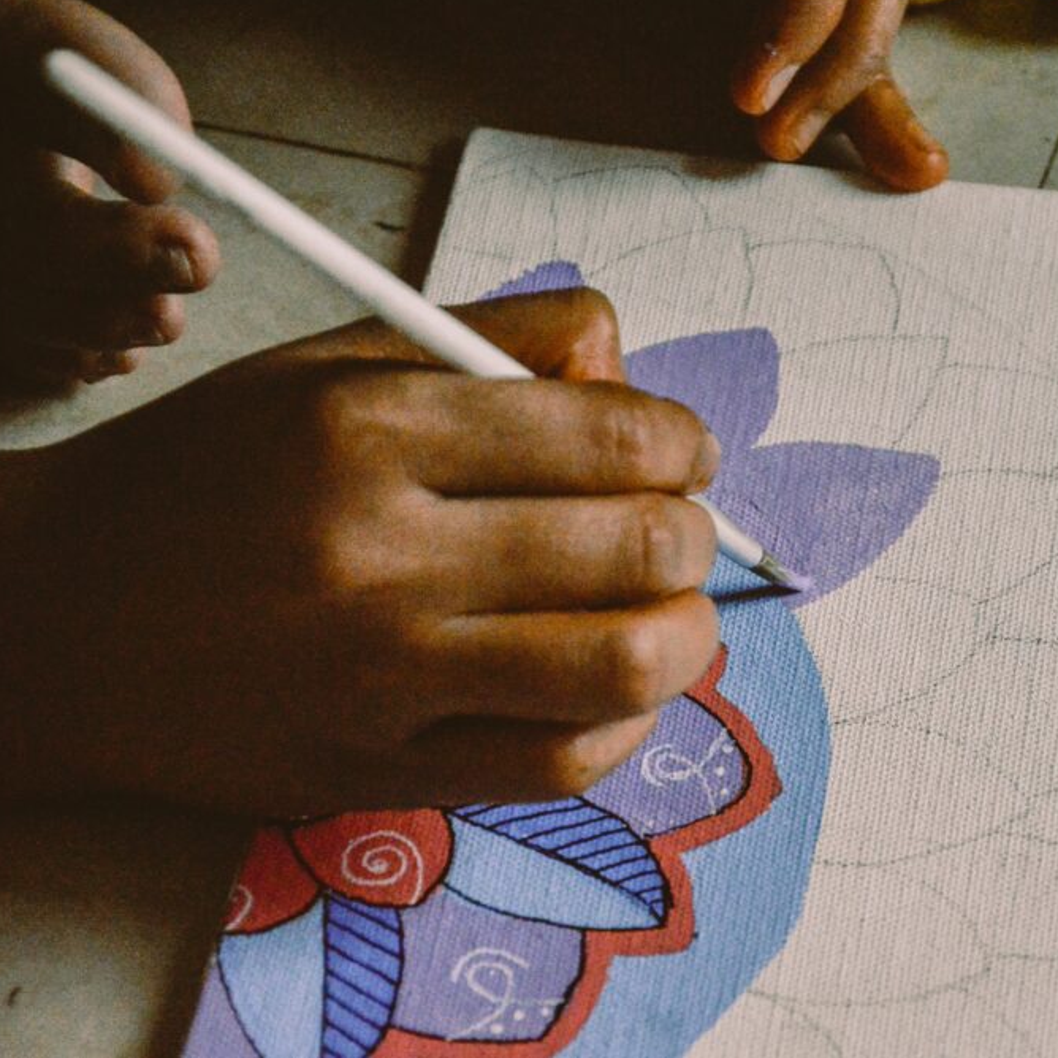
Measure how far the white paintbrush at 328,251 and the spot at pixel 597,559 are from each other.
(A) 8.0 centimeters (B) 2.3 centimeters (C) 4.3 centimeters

A

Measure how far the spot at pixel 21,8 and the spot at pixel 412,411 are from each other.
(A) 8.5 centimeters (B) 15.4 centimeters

B

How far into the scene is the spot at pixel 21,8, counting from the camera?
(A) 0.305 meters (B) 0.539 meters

B

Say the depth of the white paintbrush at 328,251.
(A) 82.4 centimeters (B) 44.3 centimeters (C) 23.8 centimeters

B

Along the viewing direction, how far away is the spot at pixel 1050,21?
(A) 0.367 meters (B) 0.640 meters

B

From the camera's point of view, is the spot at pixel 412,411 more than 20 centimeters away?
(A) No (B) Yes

B

